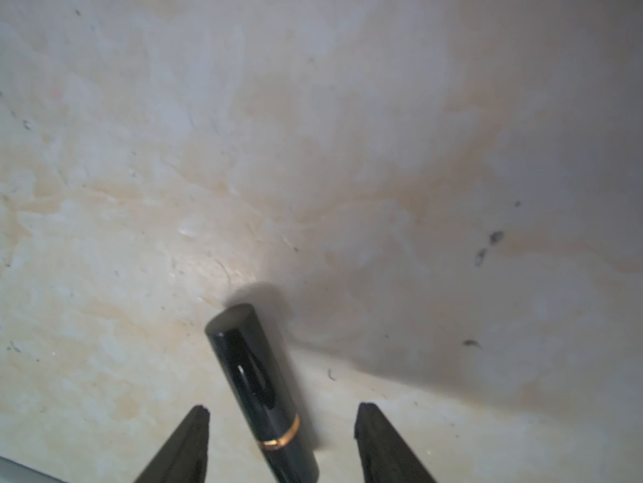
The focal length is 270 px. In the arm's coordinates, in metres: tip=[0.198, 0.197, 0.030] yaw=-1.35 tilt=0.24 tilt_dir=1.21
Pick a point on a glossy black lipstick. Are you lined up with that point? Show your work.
Glossy black lipstick: pixel (259, 383)
Where the gripper would land: (289, 387)
Error right in the image ≈ -0.010 m
Error up in the image ≈ 0.006 m
Image right, in the arm's axes = (cos(yaw), sin(yaw)) = (cos(-1.35), sin(-1.35)) = (0.219, -0.976)
Image up, in the arm's axes = (-sin(yaw), cos(yaw)) = (0.976, 0.219)
Move = error right * image right + error up * image up = -0.010 * (0.219, -0.976) + 0.006 * (0.976, 0.219) = (0.004, 0.011) m
Goal = tip + move = (0.198, 0.197) + (0.004, 0.011) = (0.202, 0.208) m
Distance to move = sqrt(0.004^2 + 0.011^2) = 0.012 m
Lined up (within 0.02 m)? 0.012 < 0.02, so yes
